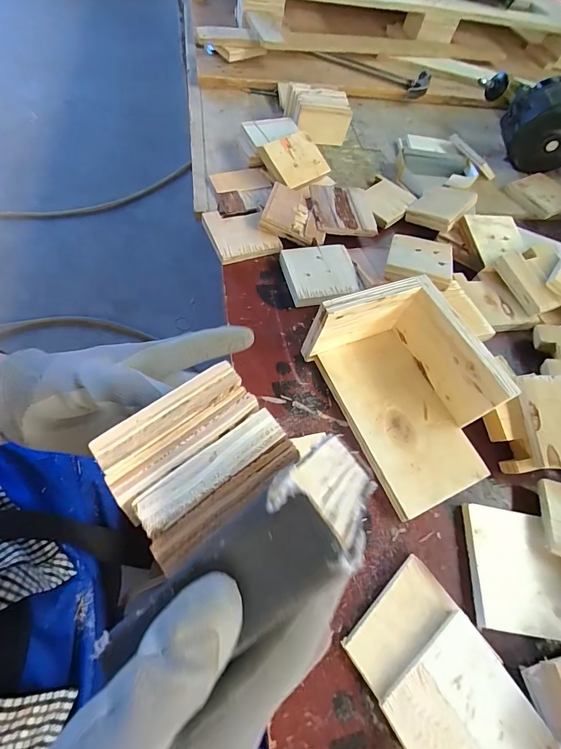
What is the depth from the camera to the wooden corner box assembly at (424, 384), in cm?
35.6
